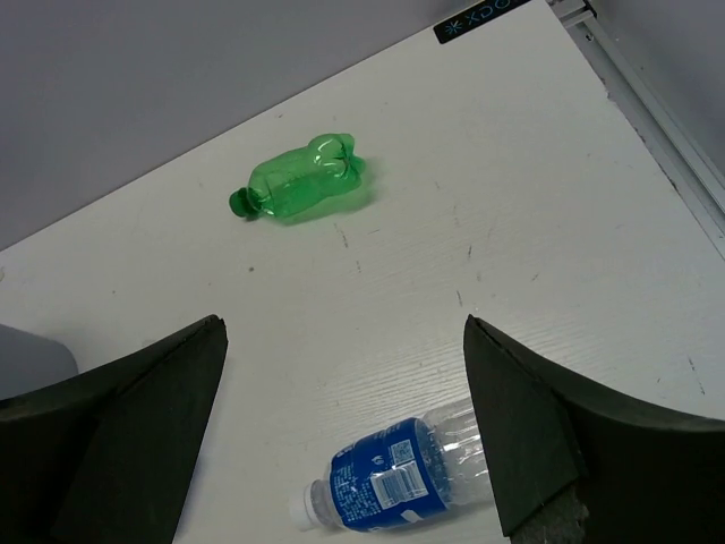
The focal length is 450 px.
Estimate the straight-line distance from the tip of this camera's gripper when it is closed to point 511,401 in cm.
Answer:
6.3

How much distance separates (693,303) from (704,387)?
5.9cm

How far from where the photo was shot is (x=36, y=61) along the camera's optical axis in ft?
1.510

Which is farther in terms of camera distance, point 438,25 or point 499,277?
point 438,25

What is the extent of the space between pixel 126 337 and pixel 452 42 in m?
0.505

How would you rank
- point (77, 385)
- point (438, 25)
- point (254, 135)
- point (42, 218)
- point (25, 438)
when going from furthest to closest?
point (42, 218)
point (254, 135)
point (438, 25)
point (77, 385)
point (25, 438)

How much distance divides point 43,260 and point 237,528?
504mm

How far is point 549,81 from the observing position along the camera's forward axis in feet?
1.398

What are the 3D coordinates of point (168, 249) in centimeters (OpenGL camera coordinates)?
(-24.1, 3.6, -54.7)

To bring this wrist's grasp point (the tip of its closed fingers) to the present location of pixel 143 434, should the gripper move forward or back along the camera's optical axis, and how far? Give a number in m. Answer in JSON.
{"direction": "back", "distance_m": 0.054}

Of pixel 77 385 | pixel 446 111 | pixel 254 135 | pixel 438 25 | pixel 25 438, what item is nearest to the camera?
pixel 25 438

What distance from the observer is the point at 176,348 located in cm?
11.3

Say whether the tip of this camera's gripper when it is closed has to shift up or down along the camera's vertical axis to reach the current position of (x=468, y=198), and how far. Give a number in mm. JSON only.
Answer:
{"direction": "up", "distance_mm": 91}

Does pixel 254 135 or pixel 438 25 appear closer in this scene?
pixel 438 25

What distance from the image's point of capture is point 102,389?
0.281 ft

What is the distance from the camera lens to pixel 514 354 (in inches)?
4.28

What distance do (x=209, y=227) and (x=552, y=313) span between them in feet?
1.287

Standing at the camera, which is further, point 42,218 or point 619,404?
point 42,218

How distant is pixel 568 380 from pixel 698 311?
293mm

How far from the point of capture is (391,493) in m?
0.289

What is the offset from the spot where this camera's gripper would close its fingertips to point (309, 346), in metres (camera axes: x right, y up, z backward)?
(-0.044, -0.047, -0.272)

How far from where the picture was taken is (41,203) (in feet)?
2.051

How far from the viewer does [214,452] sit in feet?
1.376

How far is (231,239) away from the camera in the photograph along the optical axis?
0.511 meters

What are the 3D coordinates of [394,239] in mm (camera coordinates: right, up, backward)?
(31, 38, -428)

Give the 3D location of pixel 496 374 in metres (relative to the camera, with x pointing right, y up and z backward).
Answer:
(0.035, -0.025, -0.114)

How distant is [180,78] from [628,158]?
0.474 m
